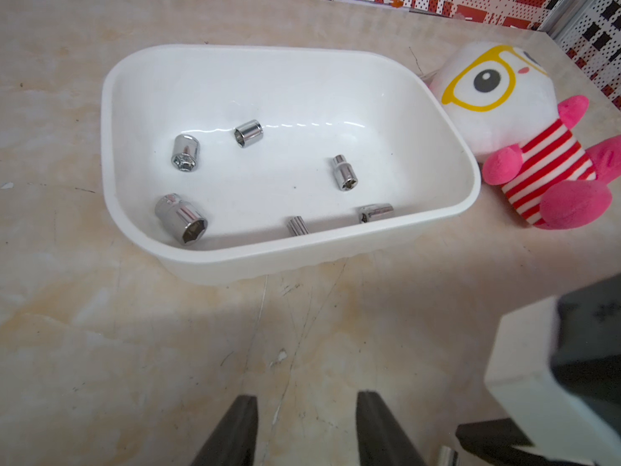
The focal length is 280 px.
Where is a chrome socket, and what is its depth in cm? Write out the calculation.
Location: (182, 219)
Opposite edges: (167, 231), (192, 205)
Size in pixels = √((192 - 167)² + (231 - 205)²) = 36 px
Real size ≈ 2.3 cm
Distance = focal length · real size / size in pixels = 280 · 2.3 / 36 = 17.9 cm
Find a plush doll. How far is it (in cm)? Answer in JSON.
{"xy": [493, 88], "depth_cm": 25.5}
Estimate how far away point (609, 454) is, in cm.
6.5
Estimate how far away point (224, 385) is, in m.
0.174
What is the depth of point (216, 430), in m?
0.075
